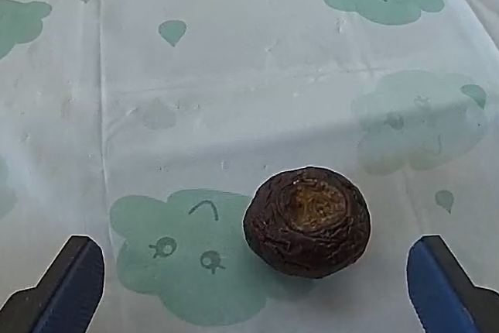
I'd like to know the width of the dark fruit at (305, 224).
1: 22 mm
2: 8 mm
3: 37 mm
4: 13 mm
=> 3
